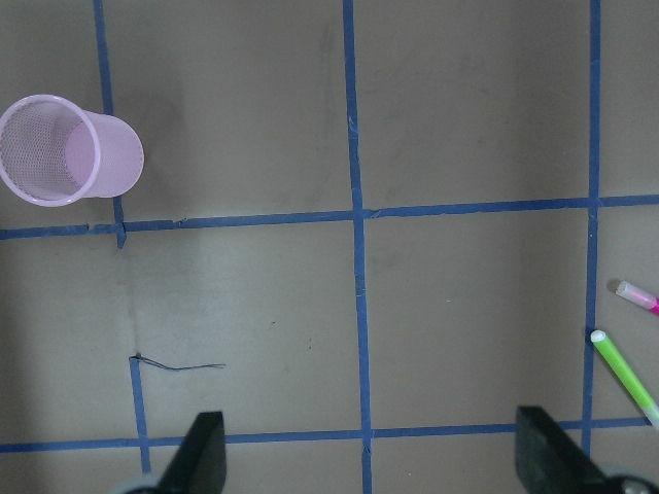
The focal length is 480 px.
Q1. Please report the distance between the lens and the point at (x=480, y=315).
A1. That's 0.504m.

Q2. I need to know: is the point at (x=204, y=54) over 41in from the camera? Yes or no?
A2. no

